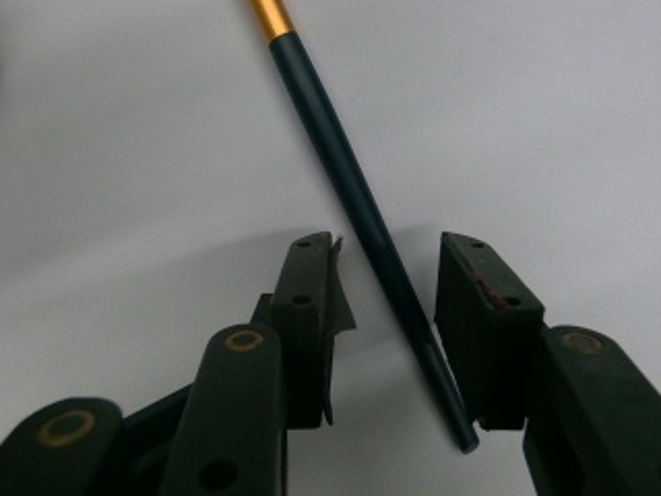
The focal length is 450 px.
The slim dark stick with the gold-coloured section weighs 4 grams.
Need depth of the slim dark-handled brush @ (370, 220) from the camera. Use centimeters.
Answer:
10.5
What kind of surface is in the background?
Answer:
It is a plain, pale white or grey surface.
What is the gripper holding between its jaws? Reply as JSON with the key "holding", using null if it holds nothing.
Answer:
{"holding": null}
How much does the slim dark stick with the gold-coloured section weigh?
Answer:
4 grams
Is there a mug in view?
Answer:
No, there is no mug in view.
